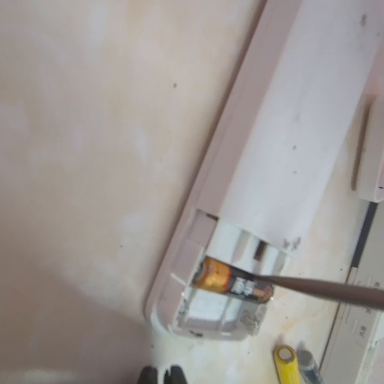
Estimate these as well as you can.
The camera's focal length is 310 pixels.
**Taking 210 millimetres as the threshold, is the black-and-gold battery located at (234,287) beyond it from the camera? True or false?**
False

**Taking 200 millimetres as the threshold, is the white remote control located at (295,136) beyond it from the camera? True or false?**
False

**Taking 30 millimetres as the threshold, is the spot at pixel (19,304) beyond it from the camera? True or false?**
True

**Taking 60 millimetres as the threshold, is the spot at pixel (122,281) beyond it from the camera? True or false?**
True

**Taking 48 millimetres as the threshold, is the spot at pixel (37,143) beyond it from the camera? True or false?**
True

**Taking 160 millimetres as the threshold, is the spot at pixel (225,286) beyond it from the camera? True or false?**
False

